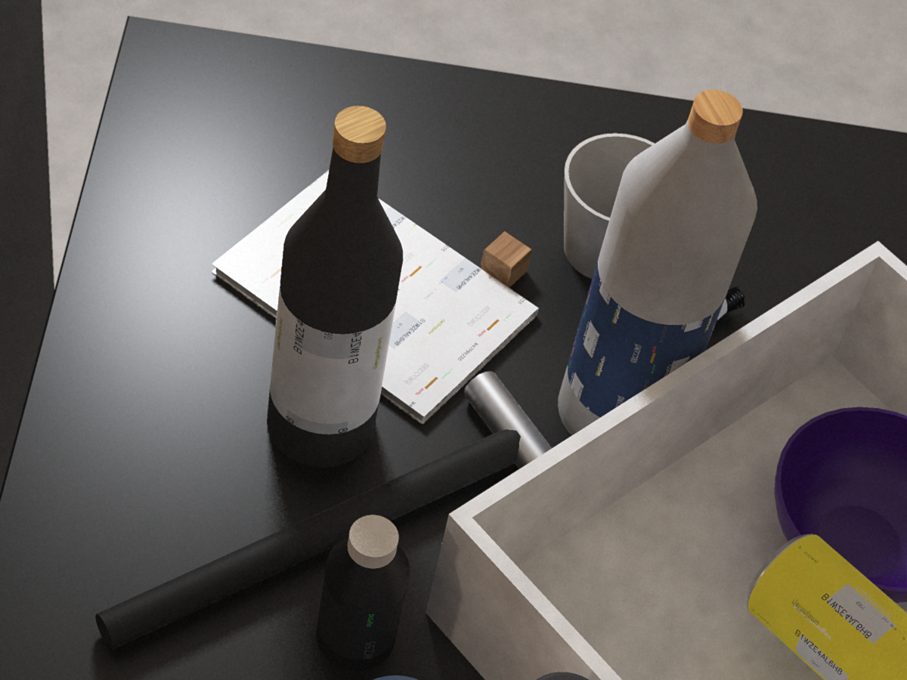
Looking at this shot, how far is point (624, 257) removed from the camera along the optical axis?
4.120 ft

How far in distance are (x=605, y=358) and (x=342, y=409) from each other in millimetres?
181

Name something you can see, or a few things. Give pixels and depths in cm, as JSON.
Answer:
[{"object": "hammer", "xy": [336, 520], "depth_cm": 130.9}]

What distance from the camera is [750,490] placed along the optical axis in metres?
1.396

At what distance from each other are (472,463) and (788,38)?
6.235 feet

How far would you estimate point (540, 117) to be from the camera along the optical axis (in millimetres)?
1602

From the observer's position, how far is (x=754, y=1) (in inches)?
123.65

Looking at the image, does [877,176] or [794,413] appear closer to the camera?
[794,413]

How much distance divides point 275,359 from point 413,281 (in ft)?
0.612

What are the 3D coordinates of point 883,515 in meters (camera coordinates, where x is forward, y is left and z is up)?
(1.392, -0.303, -0.124)

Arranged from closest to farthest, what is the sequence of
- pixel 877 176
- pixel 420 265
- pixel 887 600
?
pixel 887 600, pixel 420 265, pixel 877 176

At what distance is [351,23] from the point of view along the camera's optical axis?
2.988 metres

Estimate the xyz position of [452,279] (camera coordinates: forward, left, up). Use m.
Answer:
(1.471, 0.001, 0.045)

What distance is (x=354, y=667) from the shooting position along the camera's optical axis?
1267mm

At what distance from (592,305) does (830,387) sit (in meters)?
0.243

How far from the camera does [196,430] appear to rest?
4.493ft

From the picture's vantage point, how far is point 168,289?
1443 mm

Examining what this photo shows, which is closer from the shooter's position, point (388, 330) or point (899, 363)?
point (388, 330)
